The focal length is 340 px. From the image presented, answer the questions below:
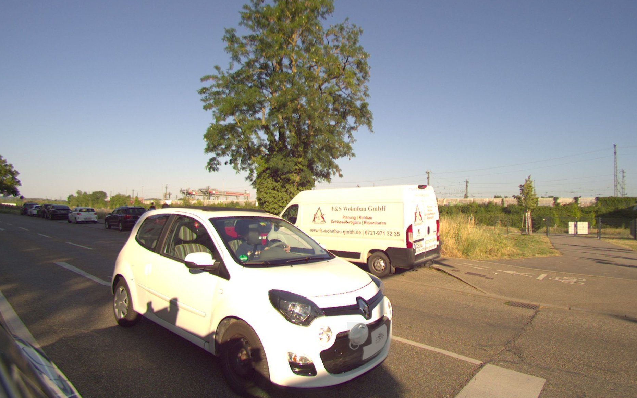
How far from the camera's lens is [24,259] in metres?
9.14

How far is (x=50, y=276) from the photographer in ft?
22.9

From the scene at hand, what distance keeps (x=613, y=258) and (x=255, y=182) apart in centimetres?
1860

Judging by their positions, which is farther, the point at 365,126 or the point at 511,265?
the point at 365,126

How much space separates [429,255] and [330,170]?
43.2ft

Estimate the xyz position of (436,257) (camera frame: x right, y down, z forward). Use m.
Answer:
(3.35, 1.62, 9.75)

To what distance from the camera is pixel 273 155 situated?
21494 millimetres

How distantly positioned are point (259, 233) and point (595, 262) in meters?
13.4

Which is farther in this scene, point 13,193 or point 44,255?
point 13,193

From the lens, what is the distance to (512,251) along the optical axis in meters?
15.2

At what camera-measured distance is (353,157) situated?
22.1m

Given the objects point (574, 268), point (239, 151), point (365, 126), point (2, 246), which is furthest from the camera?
point (239, 151)

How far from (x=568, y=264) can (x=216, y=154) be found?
62.5 feet

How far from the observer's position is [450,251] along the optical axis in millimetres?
12701

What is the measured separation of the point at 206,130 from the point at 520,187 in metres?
29.6

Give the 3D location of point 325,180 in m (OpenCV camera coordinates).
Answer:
(0.50, -1.36, 25.94)

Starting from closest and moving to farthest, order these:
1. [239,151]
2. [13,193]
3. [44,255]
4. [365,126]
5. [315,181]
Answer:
[44,255], [365,126], [315,181], [239,151], [13,193]

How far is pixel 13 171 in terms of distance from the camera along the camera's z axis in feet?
226

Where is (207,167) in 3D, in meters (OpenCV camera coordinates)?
(-7.13, -1.96, 21.81)

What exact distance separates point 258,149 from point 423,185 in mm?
17054

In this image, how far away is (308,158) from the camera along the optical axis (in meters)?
21.2

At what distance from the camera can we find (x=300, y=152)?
69.6 ft

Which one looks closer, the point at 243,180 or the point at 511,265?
the point at 511,265
